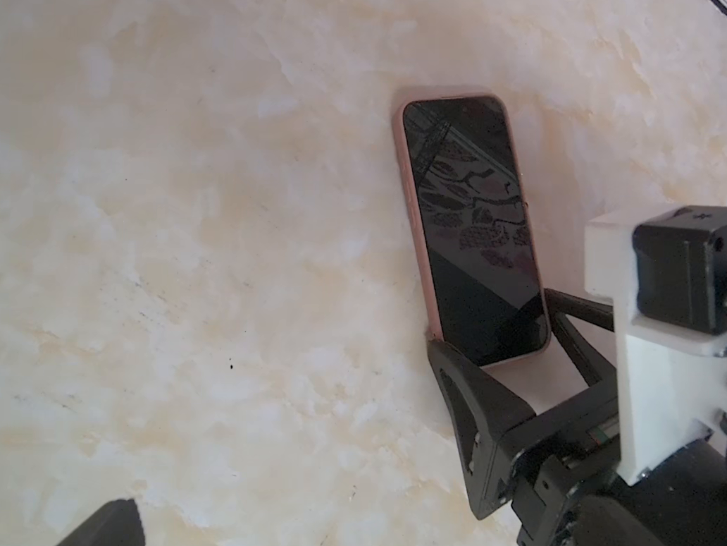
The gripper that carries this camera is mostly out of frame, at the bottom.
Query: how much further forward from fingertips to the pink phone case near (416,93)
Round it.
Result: 24 centimeters
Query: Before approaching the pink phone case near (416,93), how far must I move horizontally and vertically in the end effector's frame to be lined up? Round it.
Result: right: 4 centimeters and up: 4 centimeters
